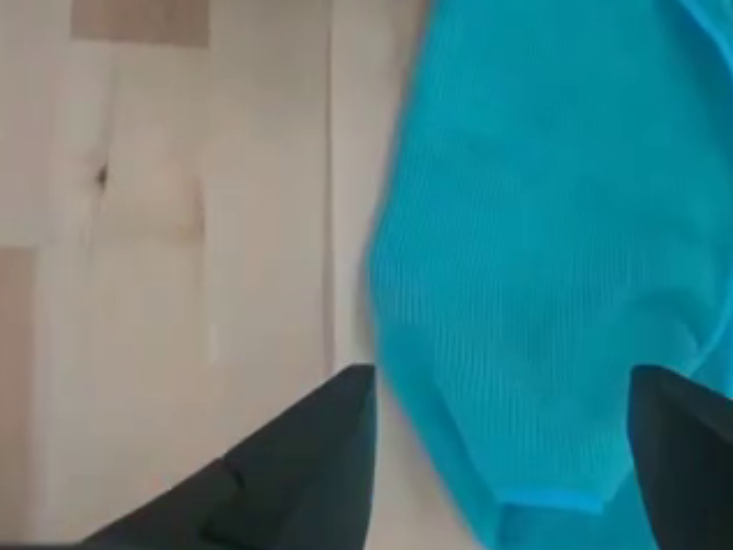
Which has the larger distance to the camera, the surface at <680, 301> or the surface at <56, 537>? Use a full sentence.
Between the surface at <680, 301> and the surface at <56, 537>, the one lying at greater depth is the surface at <680, 301>.

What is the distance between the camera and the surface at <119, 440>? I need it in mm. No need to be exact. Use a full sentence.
Seen from the camera, the surface at <119, 440> lies at a depth of 245 mm.

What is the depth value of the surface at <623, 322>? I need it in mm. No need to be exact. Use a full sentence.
The camera sees the surface at <623, 322> at a depth of 274 mm.

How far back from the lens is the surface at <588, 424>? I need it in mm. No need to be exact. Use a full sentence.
Along the camera's viewing axis, the surface at <588, 424> is 265 mm out.

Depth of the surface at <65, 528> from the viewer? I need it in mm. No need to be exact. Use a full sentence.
The range from the camera to the surface at <65, 528> is 238 mm.

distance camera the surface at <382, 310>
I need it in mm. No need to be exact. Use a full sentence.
The distance from the camera to the surface at <382, 310> comes out to 263 mm.

